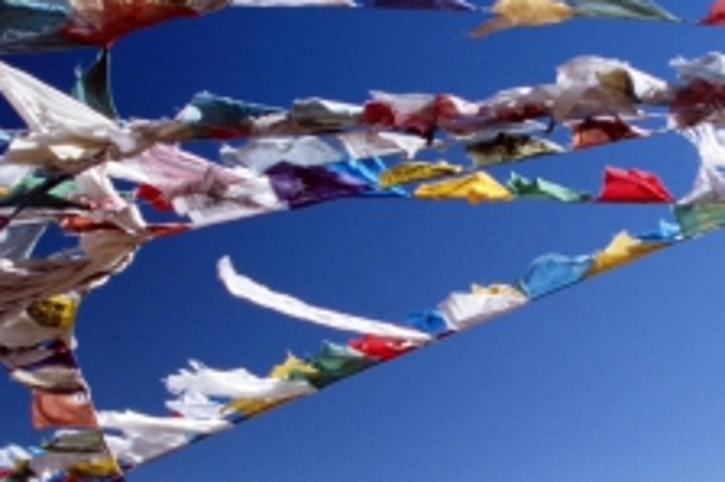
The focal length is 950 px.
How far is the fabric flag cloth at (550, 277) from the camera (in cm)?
290.4
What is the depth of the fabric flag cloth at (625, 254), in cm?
281.1
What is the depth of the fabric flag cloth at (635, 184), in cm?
256.4
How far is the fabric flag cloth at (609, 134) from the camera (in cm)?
232.9
